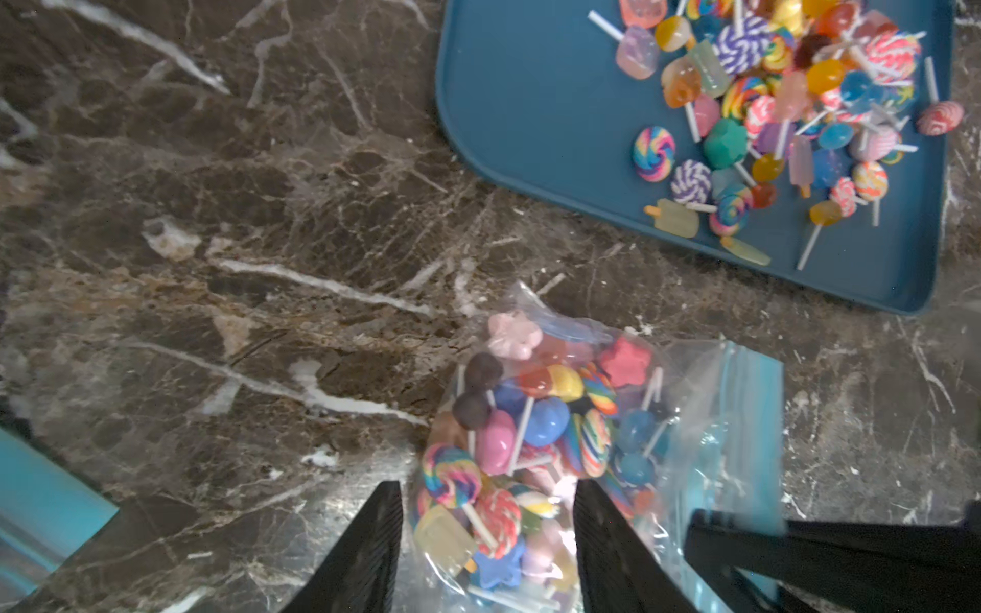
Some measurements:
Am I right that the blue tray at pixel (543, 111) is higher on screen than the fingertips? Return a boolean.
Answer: true
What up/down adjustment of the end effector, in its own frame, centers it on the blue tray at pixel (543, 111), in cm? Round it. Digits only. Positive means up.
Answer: 9
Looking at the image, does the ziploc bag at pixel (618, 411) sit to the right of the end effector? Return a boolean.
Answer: true
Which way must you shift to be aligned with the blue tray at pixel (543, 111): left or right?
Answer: right
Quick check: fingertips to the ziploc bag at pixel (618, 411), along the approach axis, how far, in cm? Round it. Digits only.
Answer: 6
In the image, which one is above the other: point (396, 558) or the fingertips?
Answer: the fingertips
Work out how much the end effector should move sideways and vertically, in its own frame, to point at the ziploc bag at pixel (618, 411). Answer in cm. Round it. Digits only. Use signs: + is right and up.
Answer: [6, -3]
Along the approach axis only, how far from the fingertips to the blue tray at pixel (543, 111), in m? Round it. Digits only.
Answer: 0.12
